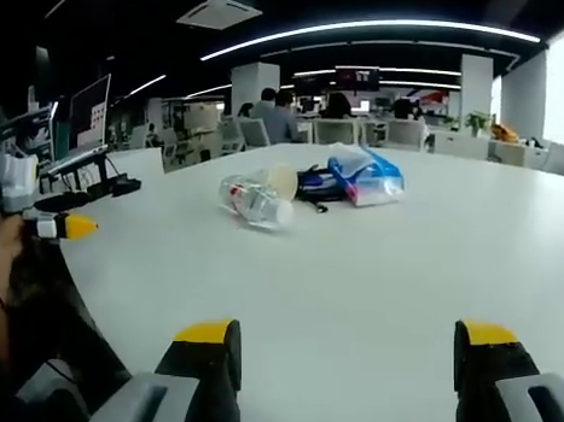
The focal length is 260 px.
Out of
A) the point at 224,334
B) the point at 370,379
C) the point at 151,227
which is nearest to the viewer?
the point at 224,334

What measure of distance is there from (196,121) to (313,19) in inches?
137.46

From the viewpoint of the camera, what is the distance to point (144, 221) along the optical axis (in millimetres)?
443

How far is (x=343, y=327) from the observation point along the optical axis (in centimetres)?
18.9

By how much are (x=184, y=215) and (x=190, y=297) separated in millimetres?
248

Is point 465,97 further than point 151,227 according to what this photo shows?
Yes

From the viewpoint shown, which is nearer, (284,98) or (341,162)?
(341,162)

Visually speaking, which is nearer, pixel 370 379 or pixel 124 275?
pixel 370 379

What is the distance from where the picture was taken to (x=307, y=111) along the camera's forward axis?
13.396 ft

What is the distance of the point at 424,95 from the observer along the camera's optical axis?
16.624ft

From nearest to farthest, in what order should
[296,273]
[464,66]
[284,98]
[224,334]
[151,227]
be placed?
[224,334]
[296,273]
[151,227]
[284,98]
[464,66]

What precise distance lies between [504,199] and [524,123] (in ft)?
17.400

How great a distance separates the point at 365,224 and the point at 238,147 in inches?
134.12

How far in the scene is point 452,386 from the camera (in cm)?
11.3

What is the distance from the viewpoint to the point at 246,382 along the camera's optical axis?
5.80 inches

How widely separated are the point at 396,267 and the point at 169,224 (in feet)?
1.193

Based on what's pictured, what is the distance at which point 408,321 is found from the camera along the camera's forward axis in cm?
18.1

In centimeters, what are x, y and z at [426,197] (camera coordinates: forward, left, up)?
(45.8, -29.0, 2.9)

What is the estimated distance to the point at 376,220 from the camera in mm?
374

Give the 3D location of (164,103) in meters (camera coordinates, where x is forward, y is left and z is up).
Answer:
(5.695, 3.139, 2.695)

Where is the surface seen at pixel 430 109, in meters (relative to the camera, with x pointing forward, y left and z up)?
(5.083, -3.473, 2.533)

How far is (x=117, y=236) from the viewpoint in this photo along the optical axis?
15.14 inches

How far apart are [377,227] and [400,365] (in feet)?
0.775
